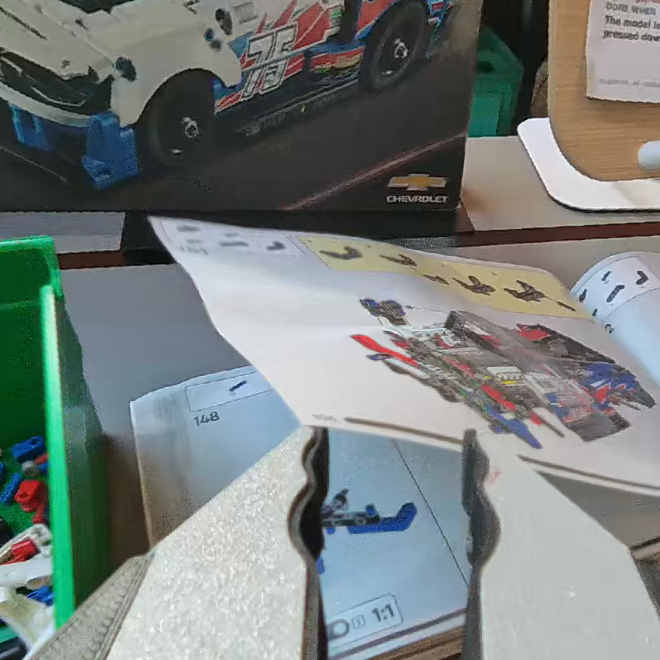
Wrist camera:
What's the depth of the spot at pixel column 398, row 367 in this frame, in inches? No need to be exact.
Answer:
9
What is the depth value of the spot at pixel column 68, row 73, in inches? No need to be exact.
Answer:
18
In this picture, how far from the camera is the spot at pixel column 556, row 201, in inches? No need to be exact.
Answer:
21
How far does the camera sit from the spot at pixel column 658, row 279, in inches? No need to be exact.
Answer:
15
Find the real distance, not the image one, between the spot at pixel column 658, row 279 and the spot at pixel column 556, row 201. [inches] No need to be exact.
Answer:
7
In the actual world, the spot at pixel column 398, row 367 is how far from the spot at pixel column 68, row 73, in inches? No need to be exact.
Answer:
14
